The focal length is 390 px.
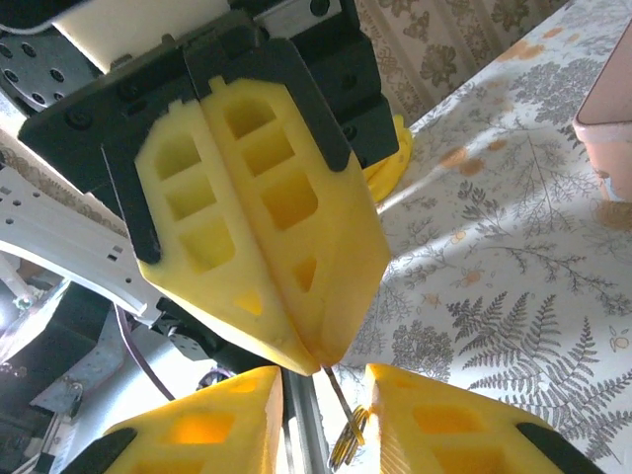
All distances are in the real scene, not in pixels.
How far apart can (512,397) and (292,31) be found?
282mm

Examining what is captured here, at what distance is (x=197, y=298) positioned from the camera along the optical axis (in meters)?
0.07

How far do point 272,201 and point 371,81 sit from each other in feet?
0.23

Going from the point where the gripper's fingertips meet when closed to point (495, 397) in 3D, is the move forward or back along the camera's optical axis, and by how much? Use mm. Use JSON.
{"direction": "forward", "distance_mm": 190}

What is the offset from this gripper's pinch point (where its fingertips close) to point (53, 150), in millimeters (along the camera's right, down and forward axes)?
(-74, -59, 12)

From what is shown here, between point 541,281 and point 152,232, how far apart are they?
0.33 metres

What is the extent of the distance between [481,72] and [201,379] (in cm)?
60.6

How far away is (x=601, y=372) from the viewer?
25.2 centimetres

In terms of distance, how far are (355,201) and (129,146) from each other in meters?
0.05

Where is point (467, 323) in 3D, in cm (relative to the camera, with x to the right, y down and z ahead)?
(13.0, 7.6, 33.6)

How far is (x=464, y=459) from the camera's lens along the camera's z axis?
0.06 meters

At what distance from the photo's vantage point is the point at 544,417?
0.26m

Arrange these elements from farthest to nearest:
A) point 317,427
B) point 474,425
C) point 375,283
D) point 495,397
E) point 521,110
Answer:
point 521,110 → point 317,427 → point 495,397 → point 375,283 → point 474,425

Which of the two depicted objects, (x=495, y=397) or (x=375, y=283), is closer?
(x=375, y=283)

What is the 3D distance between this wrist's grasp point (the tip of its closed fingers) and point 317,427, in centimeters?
30.9

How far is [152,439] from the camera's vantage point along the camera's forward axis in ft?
0.20

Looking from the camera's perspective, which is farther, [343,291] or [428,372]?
[428,372]

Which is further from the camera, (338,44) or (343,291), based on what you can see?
(338,44)

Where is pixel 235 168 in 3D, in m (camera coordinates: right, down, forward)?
(-0.018, -0.014, 0.082)

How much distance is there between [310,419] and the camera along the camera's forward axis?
377 millimetres

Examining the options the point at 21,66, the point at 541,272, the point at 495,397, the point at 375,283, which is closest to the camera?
the point at 375,283

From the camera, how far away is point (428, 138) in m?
0.56

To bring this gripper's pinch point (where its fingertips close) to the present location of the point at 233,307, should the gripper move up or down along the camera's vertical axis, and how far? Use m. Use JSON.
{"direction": "up", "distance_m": 0.022}

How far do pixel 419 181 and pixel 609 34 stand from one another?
0.915 feet

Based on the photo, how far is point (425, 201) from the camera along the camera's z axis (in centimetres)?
47.6

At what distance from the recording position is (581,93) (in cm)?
42.5

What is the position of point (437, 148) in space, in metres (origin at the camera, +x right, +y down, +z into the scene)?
(0.164, -0.121, 0.530)
